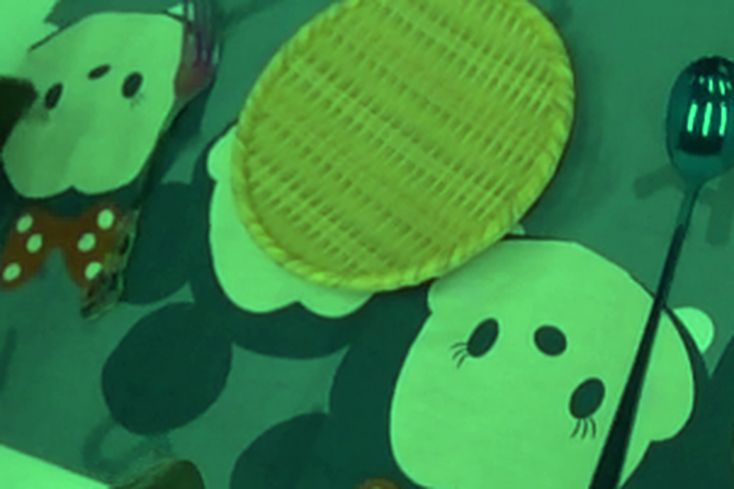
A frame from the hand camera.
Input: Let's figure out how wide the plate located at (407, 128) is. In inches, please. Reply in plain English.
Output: About 7.0 inches across.
